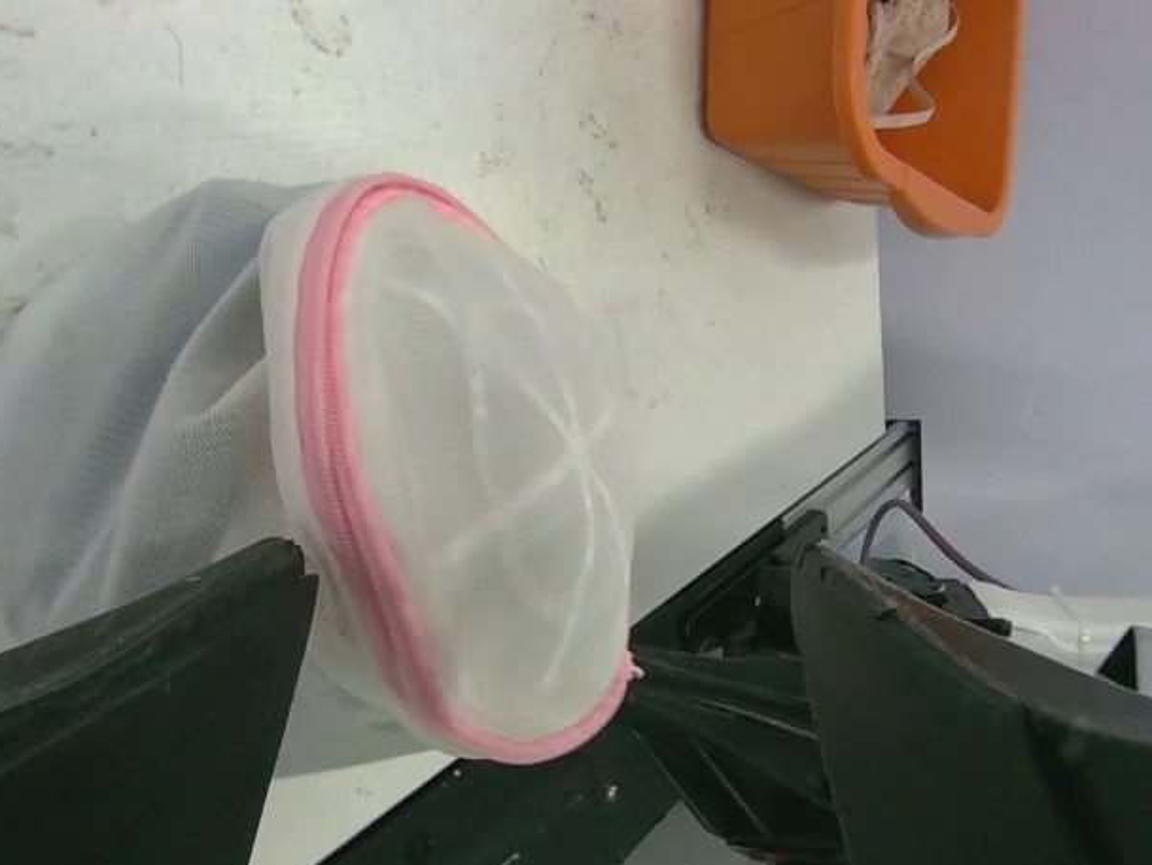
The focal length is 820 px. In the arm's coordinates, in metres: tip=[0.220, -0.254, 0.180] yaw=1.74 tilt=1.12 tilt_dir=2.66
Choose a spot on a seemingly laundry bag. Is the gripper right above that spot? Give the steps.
Seemingly laundry bag: at (303, 370)
Spot straight below the gripper: (439, 538)
Error right in the picture ≈ -0.027 m
Error up in the picture ≈ 0.034 m
Picture right, in the arm's axes = (cos(yaw), sin(yaw)) = (cos(1.74), sin(1.74)) = (-0.168, 0.986)
Picture up, in the arm's axes = (-sin(yaw), cos(yaw)) = (-0.986, -0.168)
Move = error right · picture right + error up · picture up = -0.027 · (-0.168, 0.986) + 0.034 · (-0.986, -0.168) = (-0.029, -0.032) m
Target = tip + move = (0.220, -0.254) + (-0.029, -0.032) = (0.191, -0.286) m
Length of the move = √((-0.029)² + (-0.032)²) = 0.043 m
Lined up (within 0.02 m)? 0.043 ≥ 0.02, so no
